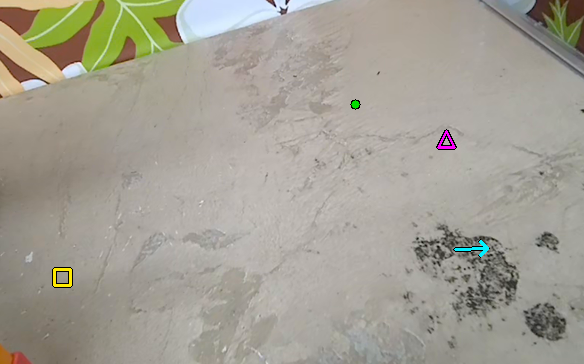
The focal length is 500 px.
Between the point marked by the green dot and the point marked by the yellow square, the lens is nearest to the point marked by the yellow square.
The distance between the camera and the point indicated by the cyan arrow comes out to 29.1 cm.
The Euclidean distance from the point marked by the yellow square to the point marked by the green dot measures 24.3 cm.
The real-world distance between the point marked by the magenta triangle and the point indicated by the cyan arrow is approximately 9.0 cm.
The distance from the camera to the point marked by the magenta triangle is 35.5 cm.
